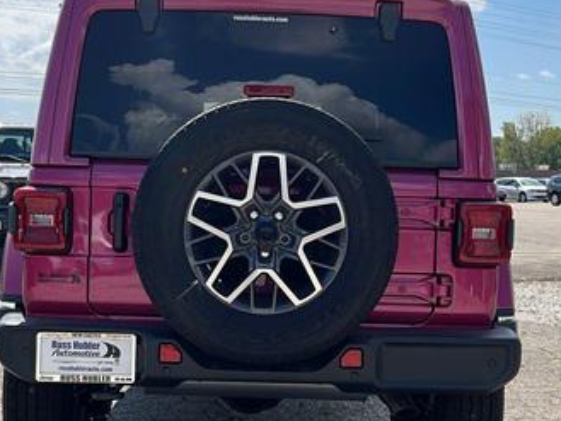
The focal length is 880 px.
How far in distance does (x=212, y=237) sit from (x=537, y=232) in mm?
18921

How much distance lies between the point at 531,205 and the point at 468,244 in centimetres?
4185

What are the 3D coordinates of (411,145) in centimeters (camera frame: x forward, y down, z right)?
(349, -25, 52)

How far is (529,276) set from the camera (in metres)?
11.7

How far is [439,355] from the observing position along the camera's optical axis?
10.8 ft

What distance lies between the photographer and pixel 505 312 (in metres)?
3.58

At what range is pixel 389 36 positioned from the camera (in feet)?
11.7

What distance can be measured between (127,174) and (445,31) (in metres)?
1.40

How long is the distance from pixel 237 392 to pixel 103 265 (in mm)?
710

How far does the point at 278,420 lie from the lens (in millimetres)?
5126

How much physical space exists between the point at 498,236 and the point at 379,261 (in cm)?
55

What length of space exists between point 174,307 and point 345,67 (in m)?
1.21

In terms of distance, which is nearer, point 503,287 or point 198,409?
point 503,287

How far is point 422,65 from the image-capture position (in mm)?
3580

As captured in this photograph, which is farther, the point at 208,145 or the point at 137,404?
the point at 137,404

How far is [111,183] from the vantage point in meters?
3.34

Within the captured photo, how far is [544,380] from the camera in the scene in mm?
6341

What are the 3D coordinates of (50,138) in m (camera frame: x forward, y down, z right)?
(3.38, -0.28, -0.89)

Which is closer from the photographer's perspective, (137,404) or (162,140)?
(162,140)

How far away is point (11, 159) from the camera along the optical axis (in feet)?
40.5

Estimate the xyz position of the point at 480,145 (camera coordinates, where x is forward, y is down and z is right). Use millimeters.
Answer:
(3479, -253, 779)
